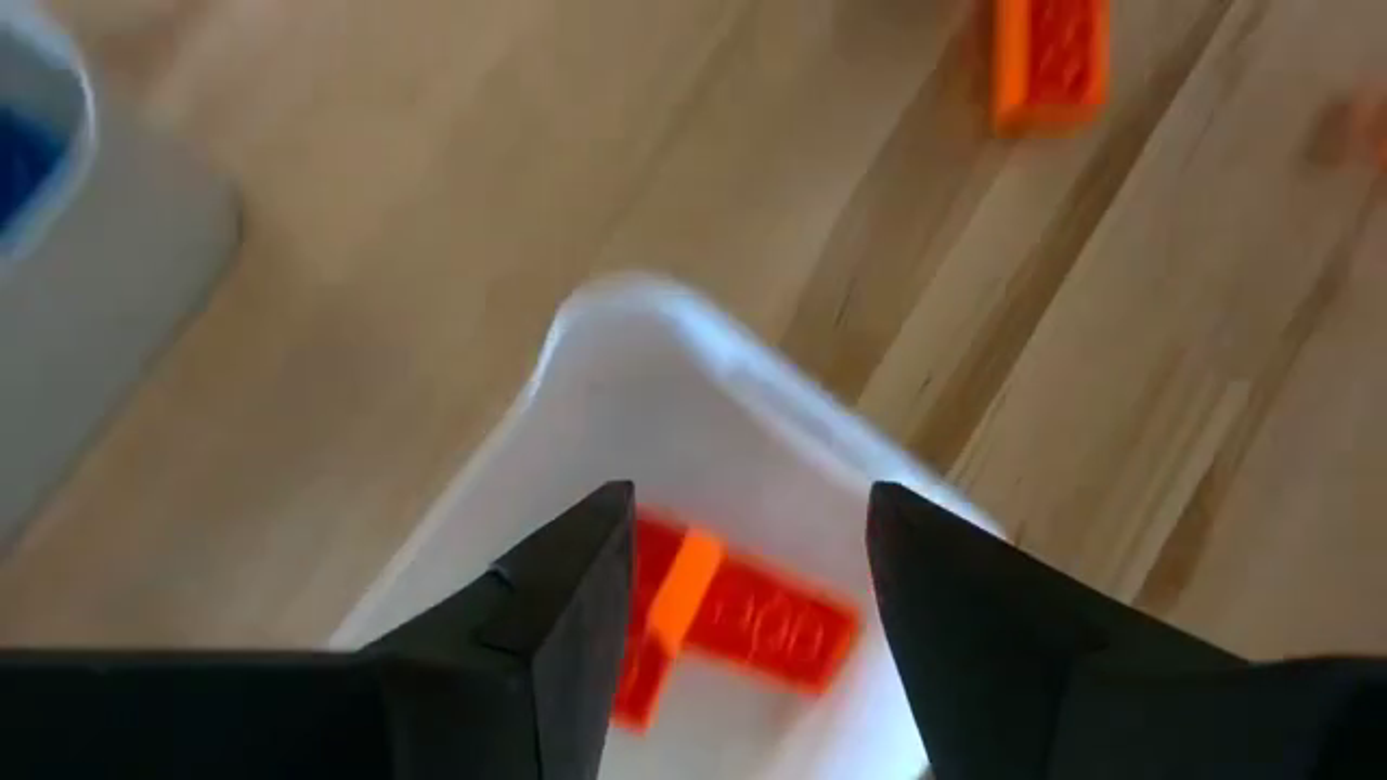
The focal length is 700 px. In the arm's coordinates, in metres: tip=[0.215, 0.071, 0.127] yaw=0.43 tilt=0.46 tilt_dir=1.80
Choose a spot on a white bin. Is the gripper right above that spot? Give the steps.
White bin: at (662, 404)
Going straight down, the gripper lands at: (689, 489)
Offset right in the picture ~ -0.010 m
Offset up in the picture ~ 0.030 m
Picture right, in the arm's axes = (cos(yaw), sin(yaw)) = (cos(0.43), sin(0.43)) = (0.909, 0.417)
Picture up, in the arm's axes = (-sin(yaw), cos(yaw)) = (-0.417, 0.909)
Move = offset right * picture right + offset up * picture up = -0.010 * (0.909, 0.417) + 0.030 * (-0.417, 0.909) = (-0.022, 0.023) m
Target = tip + move = (0.215, 0.071) + (-0.022, 0.023) = (0.193, 0.094) m
Length of the move = sqrt((-0.022)**2 + 0.023**2) = 0.032 m
Lined up (within 0.02 m)? 0.032 >= 0.02, so no
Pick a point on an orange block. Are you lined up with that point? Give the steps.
Orange block: at (1052, 31)
Going straight down, the gripper lands at: (689, 489)
Offset right in the picture ~ 0.130 m
Offset up in the picture ~ 0.167 m
Picture right, in the arm's axes = (cos(yaw), sin(yaw)) = (cos(0.43), sin(0.43)) = (0.909, 0.417)
Picture up, in the arm's axes = (-sin(yaw), cos(yaw)) = (-0.417, 0.909)
Move = offset right * picture right + offset up * picture up = 0.130 * (0.909, 0.417) + 0.167 * (-0.417, 0.909) = (0.049, 0.206) m
Target = tip + move = (0.215, 0.071) + (0.049, 0.206) = (0.264, 0.277) m
Length of the move = sqrt(0.049**2 + 0.206**2) = 0.212 m
Lined up (within 0.02 m)? 0.212 >= 0.02, so no
